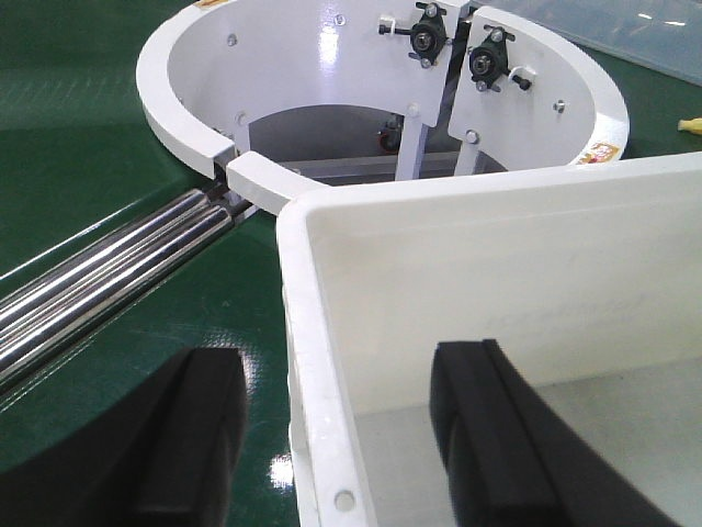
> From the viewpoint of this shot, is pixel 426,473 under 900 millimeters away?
yes
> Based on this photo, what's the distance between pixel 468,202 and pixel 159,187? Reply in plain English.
About 435 millimeters apart.
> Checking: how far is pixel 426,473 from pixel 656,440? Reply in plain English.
Looks like 181 millimeters.
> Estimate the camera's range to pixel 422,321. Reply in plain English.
348 millimeters.
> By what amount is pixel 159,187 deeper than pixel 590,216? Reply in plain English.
313 millimeters farther.
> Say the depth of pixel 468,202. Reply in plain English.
It's about 283 millimeters away.
